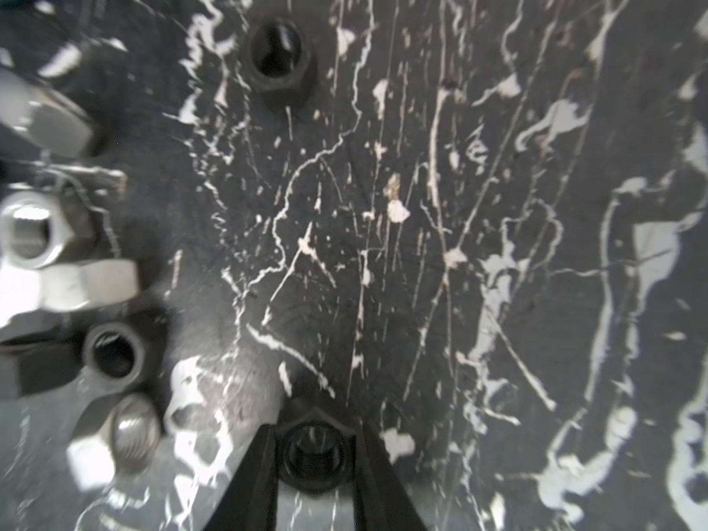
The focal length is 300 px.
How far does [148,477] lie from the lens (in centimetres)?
9.9

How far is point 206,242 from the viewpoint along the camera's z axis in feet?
0.317

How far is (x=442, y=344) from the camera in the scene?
0.103m

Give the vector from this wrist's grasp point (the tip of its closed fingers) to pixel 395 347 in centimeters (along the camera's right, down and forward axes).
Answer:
(2.5, -2.6, 0.8)

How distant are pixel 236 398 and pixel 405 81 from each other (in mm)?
114

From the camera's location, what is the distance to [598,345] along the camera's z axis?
106 mm

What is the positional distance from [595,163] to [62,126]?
16.0cm

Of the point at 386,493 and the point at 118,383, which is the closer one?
the point at 386,493

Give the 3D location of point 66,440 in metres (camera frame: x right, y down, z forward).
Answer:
(-0.107, 0.061, 0.097)

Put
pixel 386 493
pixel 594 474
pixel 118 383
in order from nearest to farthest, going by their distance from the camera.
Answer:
pixel 386 493
pixel 118 383
pixel 594 474

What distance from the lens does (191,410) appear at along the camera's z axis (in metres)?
0.099

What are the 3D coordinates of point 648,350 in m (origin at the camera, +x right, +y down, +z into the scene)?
(0.092, 0.025, 0.107)

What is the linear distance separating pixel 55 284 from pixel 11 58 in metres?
0.083

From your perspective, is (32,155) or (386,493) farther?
(32,155)

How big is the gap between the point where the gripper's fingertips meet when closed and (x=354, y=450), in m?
0.018

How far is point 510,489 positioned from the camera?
10.7cm

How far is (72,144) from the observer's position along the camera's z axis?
0.260 feet

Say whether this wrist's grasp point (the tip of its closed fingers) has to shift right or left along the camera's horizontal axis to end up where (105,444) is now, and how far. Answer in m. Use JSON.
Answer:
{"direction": "left", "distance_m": 0.060}

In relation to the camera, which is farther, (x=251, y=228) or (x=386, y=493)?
(x=251, y=228)

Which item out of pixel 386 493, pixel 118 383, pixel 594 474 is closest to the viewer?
pixel 386 493

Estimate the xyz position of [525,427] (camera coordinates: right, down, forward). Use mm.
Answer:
(56, 50, 106)

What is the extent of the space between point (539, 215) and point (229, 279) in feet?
0.338

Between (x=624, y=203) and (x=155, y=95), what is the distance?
15.5 centimetres

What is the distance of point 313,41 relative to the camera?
96mm

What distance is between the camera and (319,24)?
96mm

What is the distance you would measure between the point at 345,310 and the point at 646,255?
95mm

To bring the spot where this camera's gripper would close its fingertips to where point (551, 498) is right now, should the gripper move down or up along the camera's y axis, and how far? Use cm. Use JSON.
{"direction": "down", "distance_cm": 2.1}
